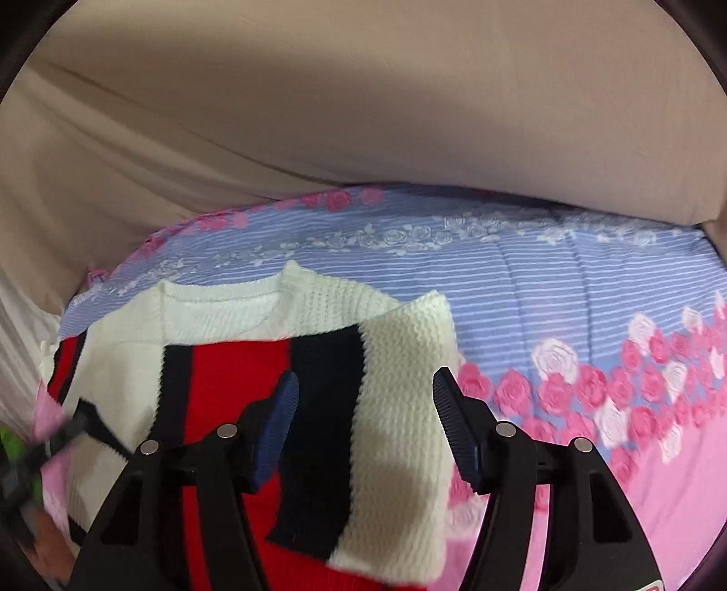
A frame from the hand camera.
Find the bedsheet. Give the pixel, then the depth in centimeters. (568, 291), 20 cm
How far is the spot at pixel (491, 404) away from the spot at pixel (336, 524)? 14 cm
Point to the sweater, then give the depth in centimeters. (400, 409), 18 cm
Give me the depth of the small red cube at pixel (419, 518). The camera can't see the small red cube from here.
